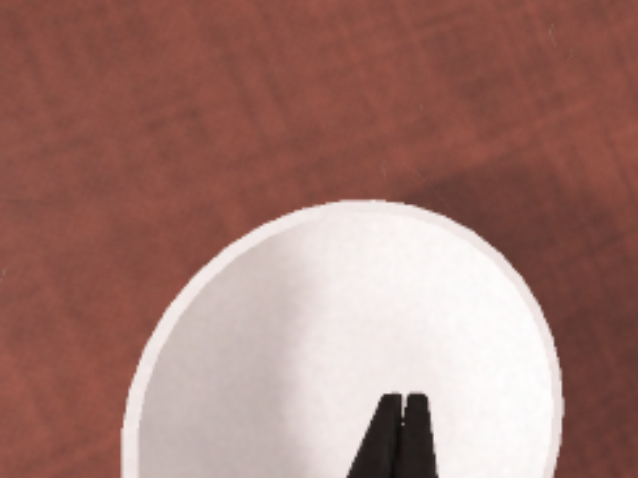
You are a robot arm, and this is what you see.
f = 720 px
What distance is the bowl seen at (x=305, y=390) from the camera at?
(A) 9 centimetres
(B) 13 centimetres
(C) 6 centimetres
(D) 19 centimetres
(D)

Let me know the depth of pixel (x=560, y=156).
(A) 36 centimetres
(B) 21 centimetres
(B)

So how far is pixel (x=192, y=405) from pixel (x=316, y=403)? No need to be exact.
3 centimetres

